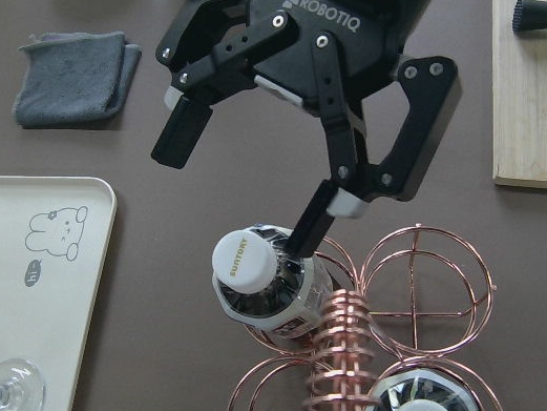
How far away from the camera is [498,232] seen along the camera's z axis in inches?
17.23

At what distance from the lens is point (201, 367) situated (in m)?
0.44

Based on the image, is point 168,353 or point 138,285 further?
point 138,285

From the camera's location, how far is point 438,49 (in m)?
0.53

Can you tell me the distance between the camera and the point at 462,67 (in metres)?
0.51

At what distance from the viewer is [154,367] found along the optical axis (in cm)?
44.8

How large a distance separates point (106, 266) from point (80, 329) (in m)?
0.06

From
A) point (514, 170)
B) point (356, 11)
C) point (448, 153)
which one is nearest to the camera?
point (356, 11)

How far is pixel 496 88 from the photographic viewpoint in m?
0.48

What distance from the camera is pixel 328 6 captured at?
20.0 cm

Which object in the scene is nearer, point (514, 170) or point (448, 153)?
point (514, 170)

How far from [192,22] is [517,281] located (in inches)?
13.71

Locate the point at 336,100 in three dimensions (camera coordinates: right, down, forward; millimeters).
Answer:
(25, -41, 193)

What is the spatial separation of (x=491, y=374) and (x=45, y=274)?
432mm

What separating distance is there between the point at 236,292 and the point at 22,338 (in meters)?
0.31

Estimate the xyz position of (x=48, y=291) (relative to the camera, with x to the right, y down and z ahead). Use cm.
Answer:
(-22.4, 8.6, 49.6)

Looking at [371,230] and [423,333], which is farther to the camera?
[371,230]

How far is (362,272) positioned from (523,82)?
9.97 inches

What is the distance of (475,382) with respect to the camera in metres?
0.39

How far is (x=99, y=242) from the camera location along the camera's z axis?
50.8 cm

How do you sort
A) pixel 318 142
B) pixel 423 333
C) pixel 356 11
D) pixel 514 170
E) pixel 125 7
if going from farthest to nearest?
pixel 125 7 > pixel 318 142 > pixel 514 170 > pixel 423 333 > pixel 356 11

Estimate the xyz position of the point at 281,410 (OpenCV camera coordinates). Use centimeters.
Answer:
(0.7, 17.5, 41.4)

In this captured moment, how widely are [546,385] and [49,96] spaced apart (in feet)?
1.93
